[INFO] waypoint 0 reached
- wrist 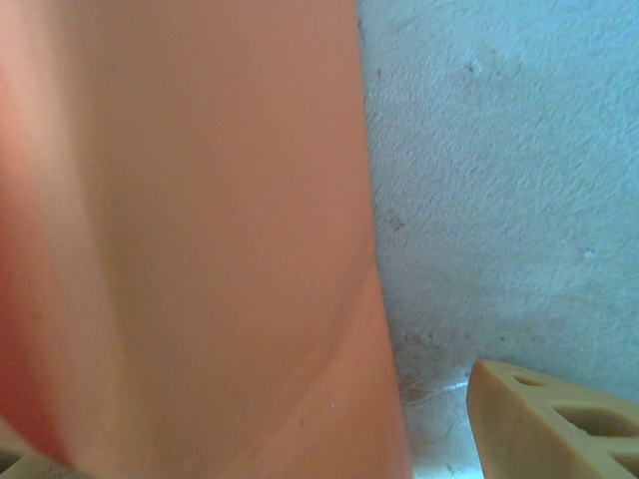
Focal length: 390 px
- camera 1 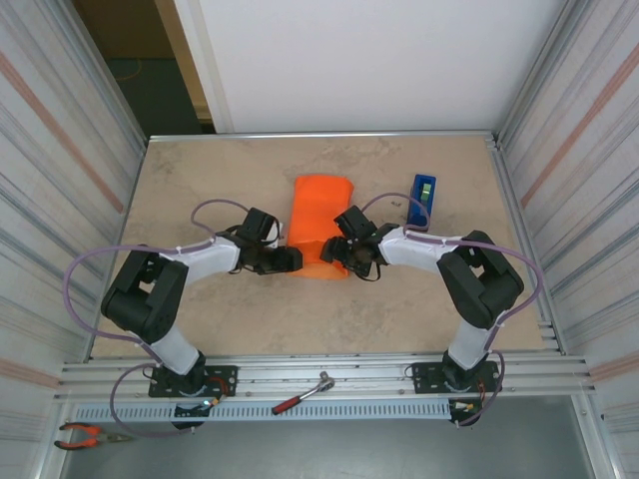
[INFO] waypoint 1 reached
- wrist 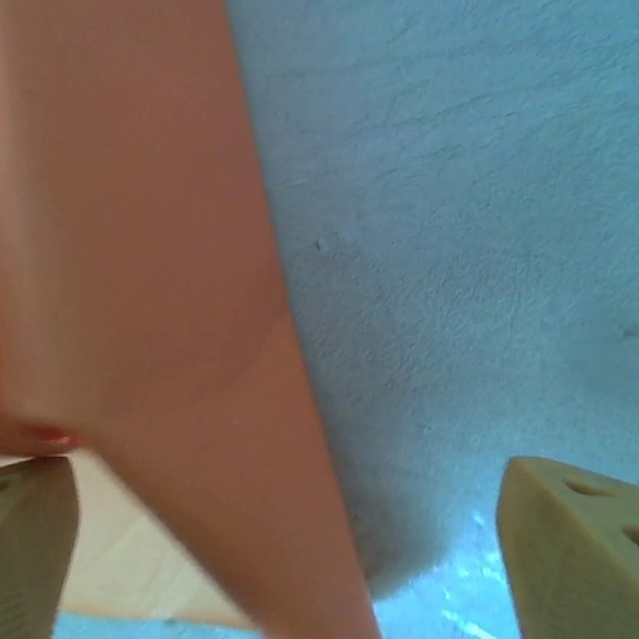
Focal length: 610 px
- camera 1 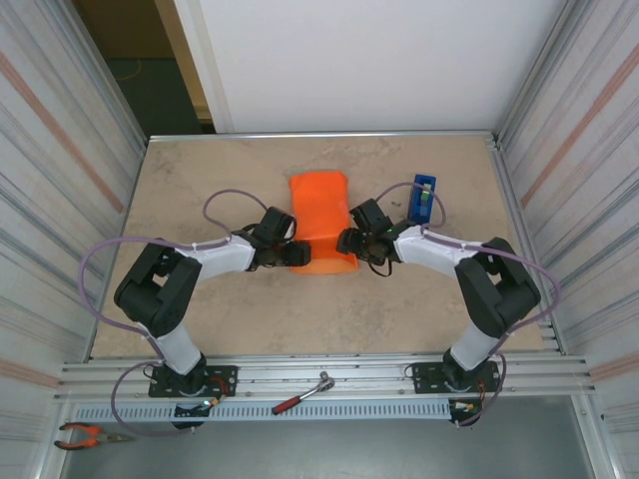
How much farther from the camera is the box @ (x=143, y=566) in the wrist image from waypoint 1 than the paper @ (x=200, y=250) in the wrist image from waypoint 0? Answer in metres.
0.058 m.

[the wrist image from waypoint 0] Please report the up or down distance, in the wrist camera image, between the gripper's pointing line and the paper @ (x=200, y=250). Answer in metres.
Up: 0.028 m.

